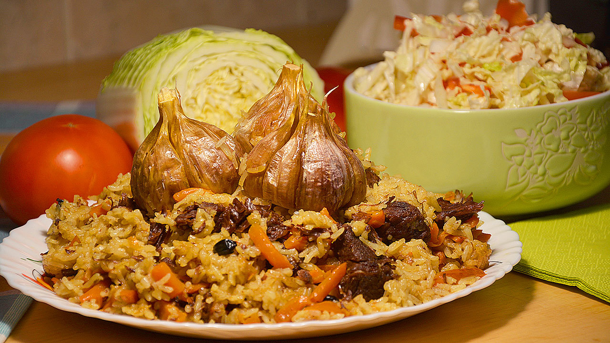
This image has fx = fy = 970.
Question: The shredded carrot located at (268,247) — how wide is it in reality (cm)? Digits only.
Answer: 0.7

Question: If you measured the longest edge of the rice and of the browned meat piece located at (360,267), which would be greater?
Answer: rice

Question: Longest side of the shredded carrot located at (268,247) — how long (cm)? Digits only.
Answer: 2.6

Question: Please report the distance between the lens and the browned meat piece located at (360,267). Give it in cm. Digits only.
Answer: 43.1

